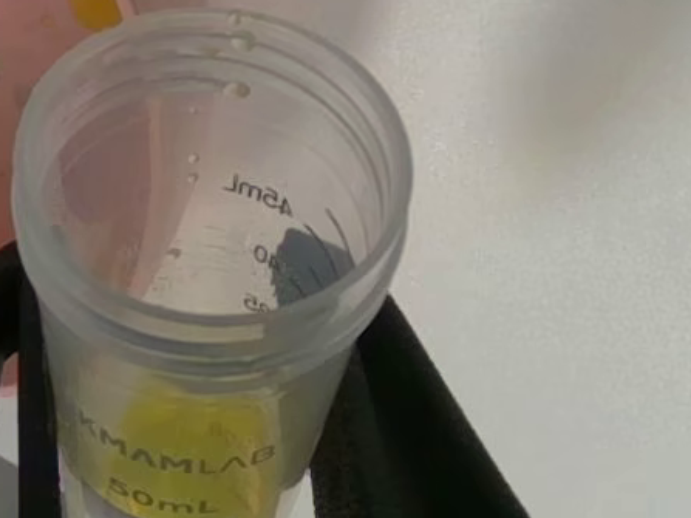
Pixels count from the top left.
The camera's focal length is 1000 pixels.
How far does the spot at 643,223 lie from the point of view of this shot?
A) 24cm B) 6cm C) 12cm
A) 24cm
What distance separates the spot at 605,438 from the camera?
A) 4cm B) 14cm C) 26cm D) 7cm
C) 26cm
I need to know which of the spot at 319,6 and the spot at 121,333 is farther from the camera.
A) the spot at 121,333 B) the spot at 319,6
B) the spot at 319,6
